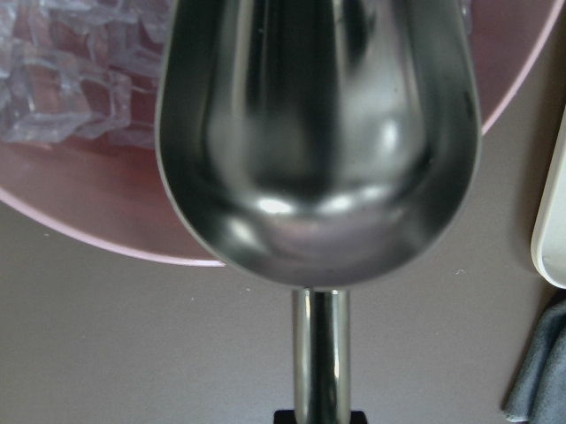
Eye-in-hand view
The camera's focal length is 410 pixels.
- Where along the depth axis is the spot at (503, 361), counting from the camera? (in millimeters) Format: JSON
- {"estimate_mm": 292}
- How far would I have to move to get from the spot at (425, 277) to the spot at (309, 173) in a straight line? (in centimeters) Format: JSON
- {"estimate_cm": 17.4}
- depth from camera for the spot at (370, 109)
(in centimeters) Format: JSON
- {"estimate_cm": 12.2}
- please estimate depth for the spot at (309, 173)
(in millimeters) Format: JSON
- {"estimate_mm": 118}
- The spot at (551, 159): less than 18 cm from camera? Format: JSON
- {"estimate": false}
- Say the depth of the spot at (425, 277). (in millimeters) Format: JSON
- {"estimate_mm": 262}
